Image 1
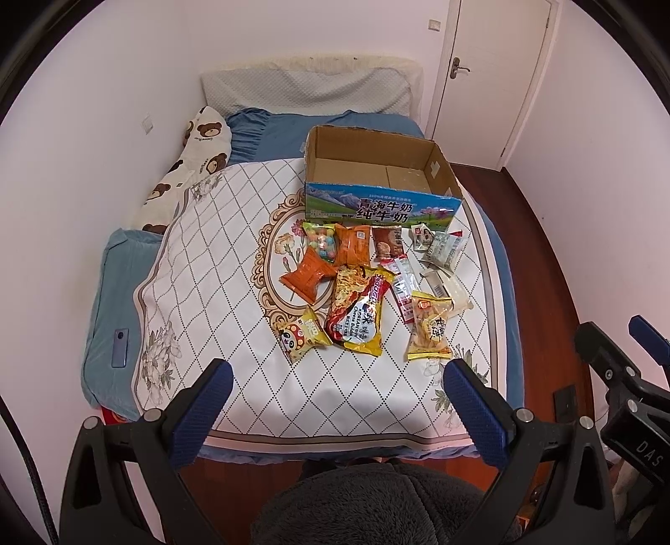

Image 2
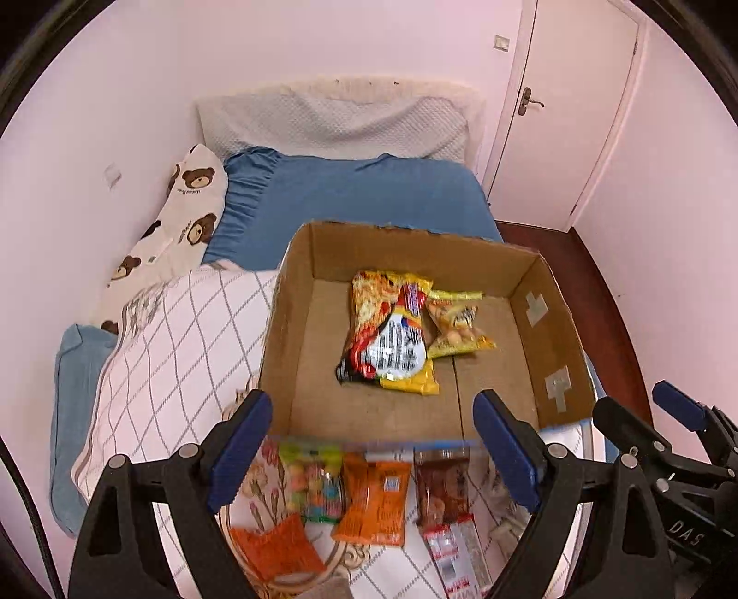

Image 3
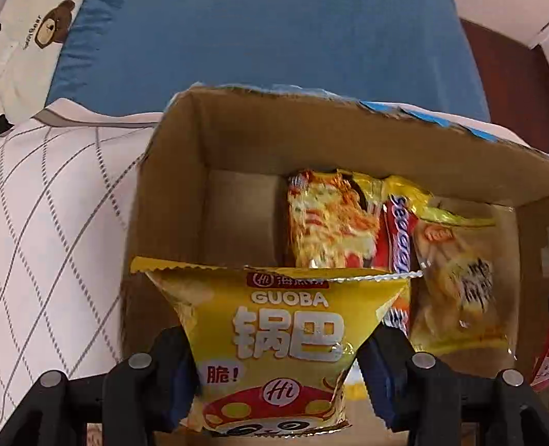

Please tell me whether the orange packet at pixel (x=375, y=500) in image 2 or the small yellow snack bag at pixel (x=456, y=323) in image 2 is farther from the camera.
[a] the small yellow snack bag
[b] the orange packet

a

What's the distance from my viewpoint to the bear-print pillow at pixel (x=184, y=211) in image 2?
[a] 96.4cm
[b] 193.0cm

a

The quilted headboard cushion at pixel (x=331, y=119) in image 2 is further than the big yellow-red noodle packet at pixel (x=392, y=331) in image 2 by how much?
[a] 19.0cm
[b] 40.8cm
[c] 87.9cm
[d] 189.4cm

c

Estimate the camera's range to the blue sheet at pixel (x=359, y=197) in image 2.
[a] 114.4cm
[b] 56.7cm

a

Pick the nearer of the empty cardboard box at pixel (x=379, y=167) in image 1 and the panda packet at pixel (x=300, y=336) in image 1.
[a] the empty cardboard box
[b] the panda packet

b

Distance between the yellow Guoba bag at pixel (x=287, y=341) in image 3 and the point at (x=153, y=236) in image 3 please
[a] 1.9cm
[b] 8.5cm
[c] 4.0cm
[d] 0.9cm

b

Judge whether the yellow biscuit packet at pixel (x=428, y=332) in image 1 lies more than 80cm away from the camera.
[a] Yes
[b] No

b

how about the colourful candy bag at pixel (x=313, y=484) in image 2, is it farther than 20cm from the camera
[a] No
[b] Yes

b

